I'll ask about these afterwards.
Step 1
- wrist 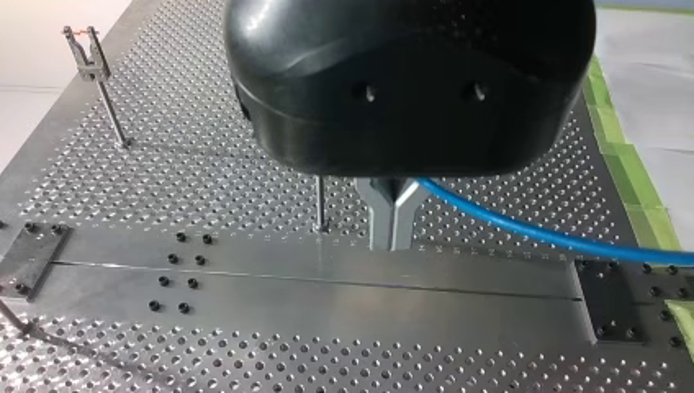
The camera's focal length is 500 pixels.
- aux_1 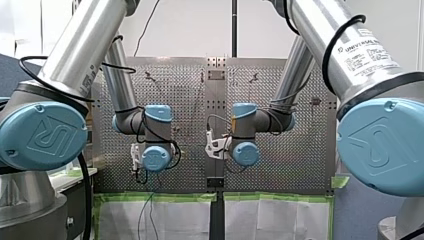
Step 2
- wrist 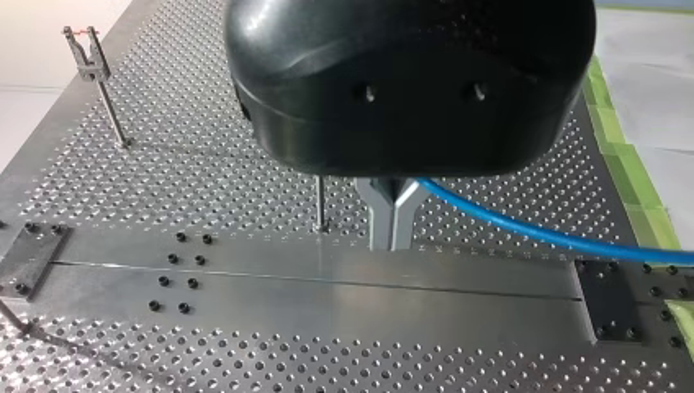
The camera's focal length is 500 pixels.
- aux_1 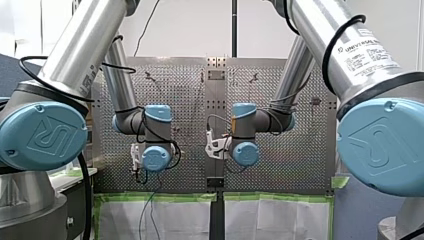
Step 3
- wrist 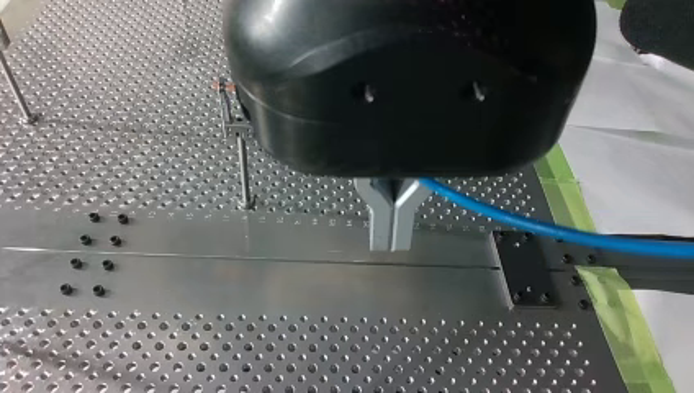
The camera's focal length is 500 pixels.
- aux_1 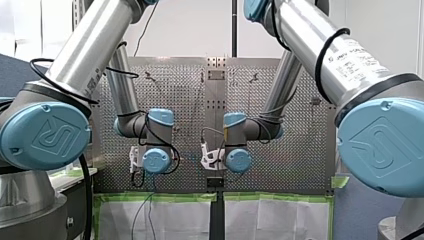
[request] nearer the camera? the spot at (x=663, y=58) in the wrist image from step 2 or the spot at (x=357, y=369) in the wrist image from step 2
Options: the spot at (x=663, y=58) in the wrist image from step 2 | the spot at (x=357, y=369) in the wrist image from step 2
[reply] the spot at (x=357, y=369) in the wrist image from step 2
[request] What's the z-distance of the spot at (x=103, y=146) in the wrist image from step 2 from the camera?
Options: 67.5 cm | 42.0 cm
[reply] 67.5 cm
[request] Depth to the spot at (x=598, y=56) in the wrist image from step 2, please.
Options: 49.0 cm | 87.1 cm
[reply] 87.1 cm
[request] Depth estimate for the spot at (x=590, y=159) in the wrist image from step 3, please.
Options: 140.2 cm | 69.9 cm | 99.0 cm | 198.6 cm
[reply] 69.9 cm
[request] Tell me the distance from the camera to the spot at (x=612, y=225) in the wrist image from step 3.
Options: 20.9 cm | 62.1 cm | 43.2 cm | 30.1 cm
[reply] 62.1 cm
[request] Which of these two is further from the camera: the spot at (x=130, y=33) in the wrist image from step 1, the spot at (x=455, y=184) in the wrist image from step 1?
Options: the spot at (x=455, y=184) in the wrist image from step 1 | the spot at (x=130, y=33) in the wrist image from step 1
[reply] the spot at (x=130, y=33) in the wrist image from step 1
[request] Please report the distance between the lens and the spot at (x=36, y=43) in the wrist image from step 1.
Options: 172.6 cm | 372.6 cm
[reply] 172.6 cm
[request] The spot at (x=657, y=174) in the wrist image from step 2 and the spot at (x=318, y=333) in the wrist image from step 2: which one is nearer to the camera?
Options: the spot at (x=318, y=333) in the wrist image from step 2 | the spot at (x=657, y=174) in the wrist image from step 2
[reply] the spot at (x=318, y=333) in the wrist image from step 2
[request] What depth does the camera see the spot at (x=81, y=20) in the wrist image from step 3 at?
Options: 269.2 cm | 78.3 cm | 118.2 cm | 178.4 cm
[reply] 78.3 cm
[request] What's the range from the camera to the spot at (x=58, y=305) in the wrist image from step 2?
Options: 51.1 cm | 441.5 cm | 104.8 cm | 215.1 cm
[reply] 51.1 cm
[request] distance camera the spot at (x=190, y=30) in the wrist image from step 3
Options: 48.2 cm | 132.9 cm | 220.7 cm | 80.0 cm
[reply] 80.0 cm
